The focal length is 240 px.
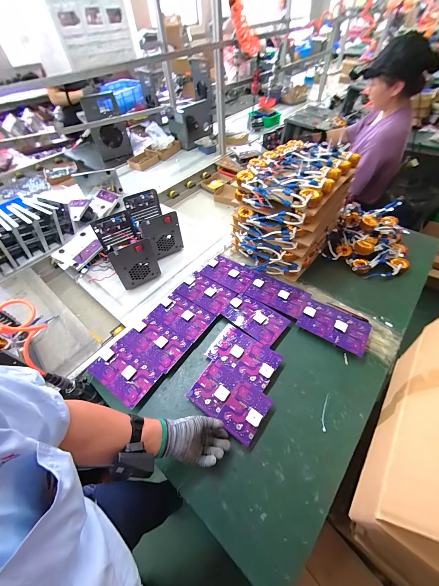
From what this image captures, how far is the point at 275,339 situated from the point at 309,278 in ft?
1.034

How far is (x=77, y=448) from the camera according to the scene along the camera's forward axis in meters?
0.379

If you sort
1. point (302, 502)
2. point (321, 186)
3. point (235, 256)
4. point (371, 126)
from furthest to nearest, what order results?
point (371, 126) > point (235, 256) > point (321, 186) > point (302, 502)

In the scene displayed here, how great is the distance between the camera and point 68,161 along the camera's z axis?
170.1cm

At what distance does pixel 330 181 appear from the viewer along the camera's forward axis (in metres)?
0.699

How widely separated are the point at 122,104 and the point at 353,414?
2.756 m

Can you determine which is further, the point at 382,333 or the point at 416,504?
the point at 382,333

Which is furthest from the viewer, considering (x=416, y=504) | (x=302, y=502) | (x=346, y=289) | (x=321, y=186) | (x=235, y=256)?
(x=235, y=256)

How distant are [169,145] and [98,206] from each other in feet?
2.473

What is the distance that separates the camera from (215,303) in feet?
2.701

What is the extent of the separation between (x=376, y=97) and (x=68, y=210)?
1.502 meters

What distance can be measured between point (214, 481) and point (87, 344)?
54.6 centimetres

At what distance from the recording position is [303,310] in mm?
774

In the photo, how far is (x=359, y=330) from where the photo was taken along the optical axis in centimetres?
72.2

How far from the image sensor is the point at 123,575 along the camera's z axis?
31.6 cm

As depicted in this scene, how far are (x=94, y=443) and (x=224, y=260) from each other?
71.7 cm

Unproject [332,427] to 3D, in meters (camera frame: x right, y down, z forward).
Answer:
(0.287, 0.342, 0.597)

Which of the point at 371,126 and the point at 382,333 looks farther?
the point at 371,126

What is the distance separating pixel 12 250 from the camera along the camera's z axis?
983 mm

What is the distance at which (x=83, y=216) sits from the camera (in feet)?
3.765

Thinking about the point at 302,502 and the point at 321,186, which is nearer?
the point at 302,502

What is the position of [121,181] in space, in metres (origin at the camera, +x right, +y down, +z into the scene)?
(-0.665, -0.758, 1.602)

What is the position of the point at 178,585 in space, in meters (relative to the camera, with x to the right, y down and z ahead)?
(-0.155, 1.111, 0.895)
